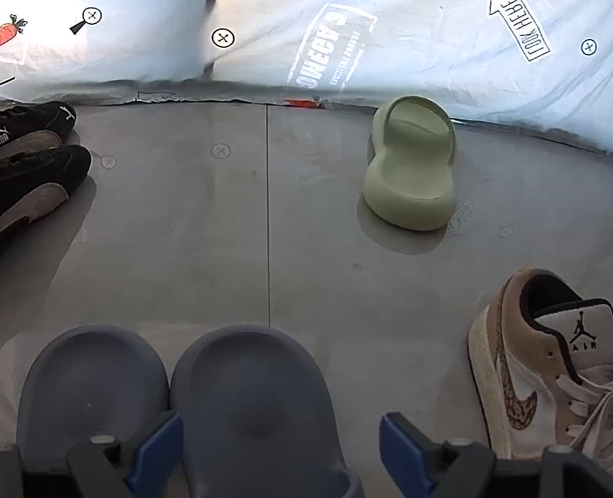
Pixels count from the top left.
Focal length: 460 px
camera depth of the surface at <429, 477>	9 cm
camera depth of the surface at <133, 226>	42 cm
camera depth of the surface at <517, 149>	66 cm
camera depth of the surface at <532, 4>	54 cm
